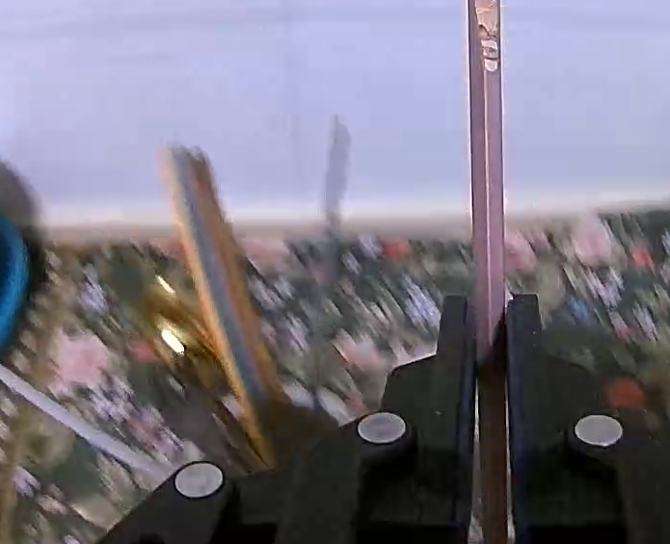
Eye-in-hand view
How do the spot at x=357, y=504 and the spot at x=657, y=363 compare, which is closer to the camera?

the spot at x=357, y=504

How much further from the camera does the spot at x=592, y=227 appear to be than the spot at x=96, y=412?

6.2 cm

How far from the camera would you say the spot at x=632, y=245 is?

44.5 cm

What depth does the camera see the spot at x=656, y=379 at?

37.8 cm

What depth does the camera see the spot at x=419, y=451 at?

8.5 cm

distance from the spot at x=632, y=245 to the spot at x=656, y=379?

12.4 cm

